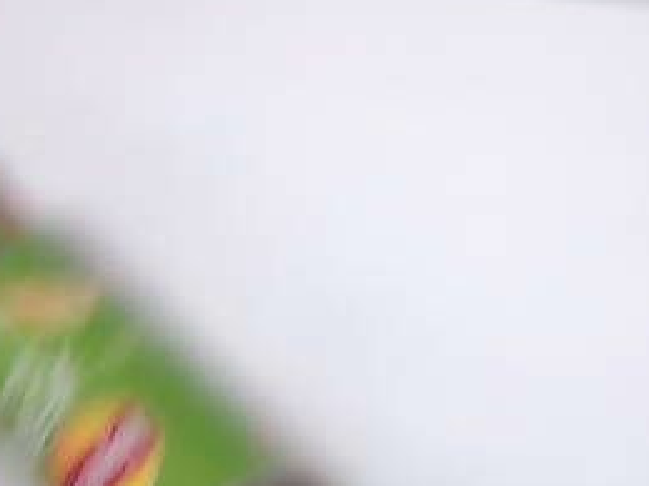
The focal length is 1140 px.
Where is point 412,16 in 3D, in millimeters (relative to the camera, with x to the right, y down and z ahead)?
(38, -99, 493)

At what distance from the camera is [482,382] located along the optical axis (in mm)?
404

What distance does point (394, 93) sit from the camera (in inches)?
18.79

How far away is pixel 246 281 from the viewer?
46.3cm

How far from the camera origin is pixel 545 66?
0.45 metres

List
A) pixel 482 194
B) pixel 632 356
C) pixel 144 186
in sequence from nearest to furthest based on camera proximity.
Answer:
pixel 632 356, pixel 482 194, pixel 144 186

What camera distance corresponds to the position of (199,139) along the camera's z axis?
1.663 ft

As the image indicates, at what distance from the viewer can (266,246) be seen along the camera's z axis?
467 mm

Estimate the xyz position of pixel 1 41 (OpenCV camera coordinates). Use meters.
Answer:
(-0.156, -0.099, 0.583)

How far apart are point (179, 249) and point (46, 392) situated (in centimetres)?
10.9

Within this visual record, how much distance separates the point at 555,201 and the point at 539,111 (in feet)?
0.14

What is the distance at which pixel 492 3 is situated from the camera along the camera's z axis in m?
0.48

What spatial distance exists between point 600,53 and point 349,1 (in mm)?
123

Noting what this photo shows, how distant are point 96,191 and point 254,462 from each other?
7.56 inches

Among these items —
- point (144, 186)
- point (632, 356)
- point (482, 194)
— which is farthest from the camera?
point (144, 186)

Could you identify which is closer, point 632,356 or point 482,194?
point 632,356

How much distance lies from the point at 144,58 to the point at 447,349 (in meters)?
0.22

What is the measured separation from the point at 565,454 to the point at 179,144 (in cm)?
22.4

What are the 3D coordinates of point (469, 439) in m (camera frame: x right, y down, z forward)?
(0.050, 0.068, 0.397)

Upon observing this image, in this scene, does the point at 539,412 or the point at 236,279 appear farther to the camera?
the point at 236,279

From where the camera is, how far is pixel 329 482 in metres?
0.41

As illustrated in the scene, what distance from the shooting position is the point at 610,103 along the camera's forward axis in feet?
1.43
